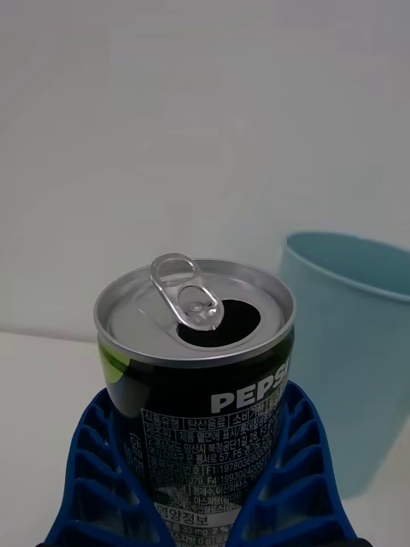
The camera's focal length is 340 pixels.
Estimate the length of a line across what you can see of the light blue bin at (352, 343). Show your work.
Real span ≈ 26.5 cm
Edges: (344, 234), (344, 497)
Span in pixels = 497 - 234 = 263 px
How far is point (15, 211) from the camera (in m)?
0.414
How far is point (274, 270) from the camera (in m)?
0.449
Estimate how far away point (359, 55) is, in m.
0.349
